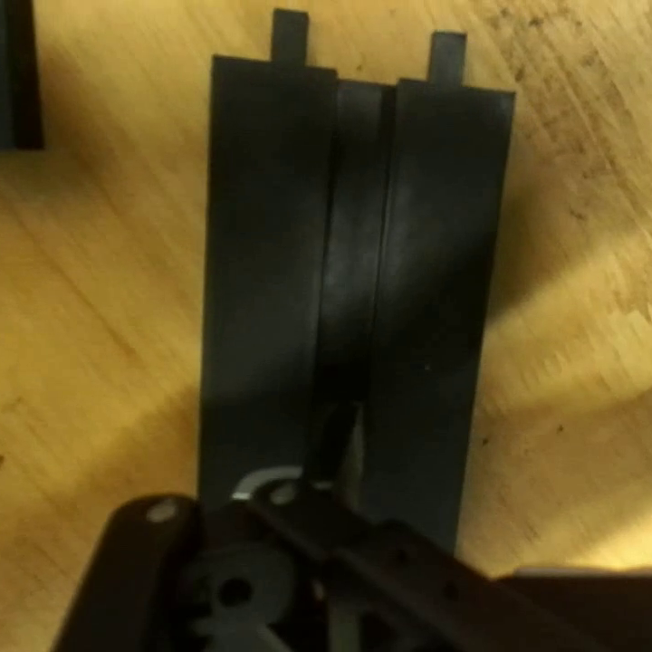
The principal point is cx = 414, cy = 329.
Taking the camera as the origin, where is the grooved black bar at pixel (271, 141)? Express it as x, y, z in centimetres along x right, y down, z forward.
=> (-3.1, -4.2, 14.7)
